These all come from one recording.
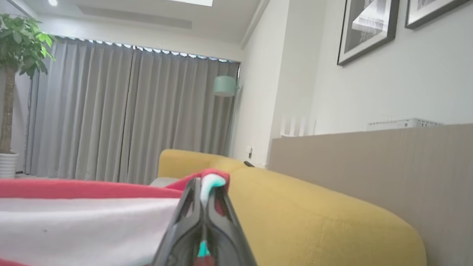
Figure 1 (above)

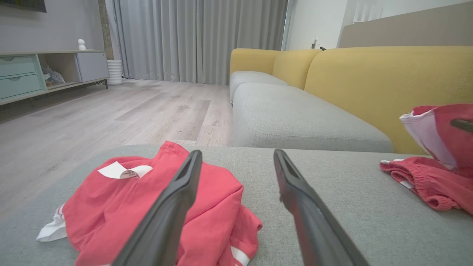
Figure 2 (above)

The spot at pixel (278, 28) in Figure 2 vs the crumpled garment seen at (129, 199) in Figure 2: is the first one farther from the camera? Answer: Yes.
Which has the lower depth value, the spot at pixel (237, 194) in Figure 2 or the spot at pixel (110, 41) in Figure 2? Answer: The spot at pixel (237, 194) in Figure 2 is nearer the lens.
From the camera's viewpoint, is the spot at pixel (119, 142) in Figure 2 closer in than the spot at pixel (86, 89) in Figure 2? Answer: Yes.
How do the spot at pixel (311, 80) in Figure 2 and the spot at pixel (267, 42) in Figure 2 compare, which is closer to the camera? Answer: Looks like the spot at pixel (311, 80) in Figure 2.
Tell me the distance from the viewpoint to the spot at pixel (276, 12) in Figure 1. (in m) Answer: Depth: 2.25 m.
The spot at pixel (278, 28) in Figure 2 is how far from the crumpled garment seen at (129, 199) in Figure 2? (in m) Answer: Roughly 3.71 m.
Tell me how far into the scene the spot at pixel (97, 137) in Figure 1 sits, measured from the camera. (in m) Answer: It's about 3.34 m away.
